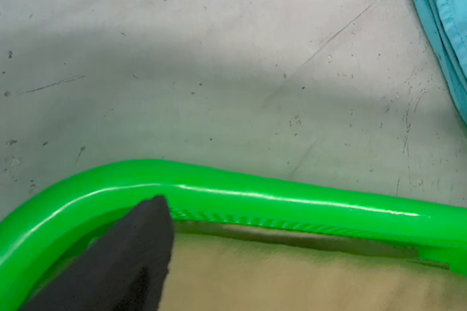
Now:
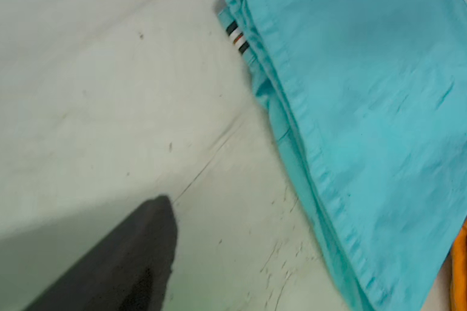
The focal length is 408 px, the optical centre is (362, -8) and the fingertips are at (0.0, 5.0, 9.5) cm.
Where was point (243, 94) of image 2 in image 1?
out of view
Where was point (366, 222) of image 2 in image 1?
out of view
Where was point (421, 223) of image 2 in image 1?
out of view
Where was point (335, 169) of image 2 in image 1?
[456, 18]
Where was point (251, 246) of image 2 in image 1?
[398, 65]
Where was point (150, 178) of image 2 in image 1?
[337, 4]
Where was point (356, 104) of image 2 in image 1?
out of view
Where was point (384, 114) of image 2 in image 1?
out of view
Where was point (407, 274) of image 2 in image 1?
out of view
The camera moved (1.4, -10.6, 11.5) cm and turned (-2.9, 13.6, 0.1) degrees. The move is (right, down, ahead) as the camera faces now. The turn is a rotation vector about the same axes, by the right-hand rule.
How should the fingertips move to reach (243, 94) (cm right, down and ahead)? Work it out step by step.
In image 1: out of view, so can't triangulate
Estimated depth ≈ 27.6 cm
Right of the camera ≈ -8.1 cm
Down from the camera ≈ 6.4 cm
From the fingertips = (right, down, depth) - fingertips = (-8.1, 6.4, 27.6) - (0.0, 5.0, 9.5) = (-8.1, 1.4, 18.1) cm
If I closed now, would that point be between the fingertips? no
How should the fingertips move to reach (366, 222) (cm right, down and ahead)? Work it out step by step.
In image 1: out of view, so can't triangulate
Estimated depth ≈ 27.3 cm
Right of the camera ≈ 0.3 cm
Down from the camera ≈ 14.4 cm
From the fingertips = (right, down, depth) - fingertips = (0.3, 14.4, 27.3) - (0.0, 5.0, 9.5) = (0.3, 9.4, 17.8) cm
If I closed now, would that point be between the fingertips? no
